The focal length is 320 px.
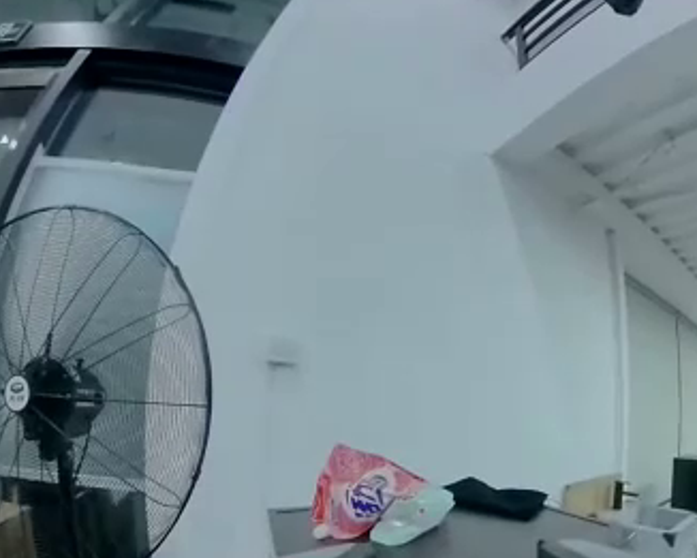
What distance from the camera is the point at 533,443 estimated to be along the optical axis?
3.823 feet

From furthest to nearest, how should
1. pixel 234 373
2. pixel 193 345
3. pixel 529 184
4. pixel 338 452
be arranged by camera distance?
pixel 529 184
pixel 234 373
pixel 193 345
pixel 338 452

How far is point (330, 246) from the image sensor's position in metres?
1.20

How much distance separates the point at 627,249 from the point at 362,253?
2.27m

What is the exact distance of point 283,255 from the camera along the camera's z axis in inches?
44.96

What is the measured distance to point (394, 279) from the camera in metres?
1.24

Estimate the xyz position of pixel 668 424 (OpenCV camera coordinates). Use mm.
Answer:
(2914, 1177, 1792)

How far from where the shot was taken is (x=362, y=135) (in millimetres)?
1420

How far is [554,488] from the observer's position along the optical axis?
1109 millimetres

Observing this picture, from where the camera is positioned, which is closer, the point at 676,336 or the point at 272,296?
the point at 272,296

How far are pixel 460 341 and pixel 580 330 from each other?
0.91m

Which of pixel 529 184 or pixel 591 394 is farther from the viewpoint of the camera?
pixel 529 184

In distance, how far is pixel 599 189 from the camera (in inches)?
74.96

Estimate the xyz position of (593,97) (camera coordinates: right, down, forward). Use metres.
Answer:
(0.998, -0.918, 1.186)

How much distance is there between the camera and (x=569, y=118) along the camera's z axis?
1.34 meters

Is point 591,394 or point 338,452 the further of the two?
point 591,394

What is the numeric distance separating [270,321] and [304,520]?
630 mm

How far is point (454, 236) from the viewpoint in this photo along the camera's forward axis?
4.598 ft

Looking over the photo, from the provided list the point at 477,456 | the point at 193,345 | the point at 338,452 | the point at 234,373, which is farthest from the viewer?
the point at 477,456

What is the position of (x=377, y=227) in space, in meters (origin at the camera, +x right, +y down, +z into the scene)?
(0.106, -0.198, 1.291)

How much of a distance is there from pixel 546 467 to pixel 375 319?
3.605 ft

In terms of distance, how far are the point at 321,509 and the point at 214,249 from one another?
0.85 meters

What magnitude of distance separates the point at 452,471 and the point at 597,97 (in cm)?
177.4
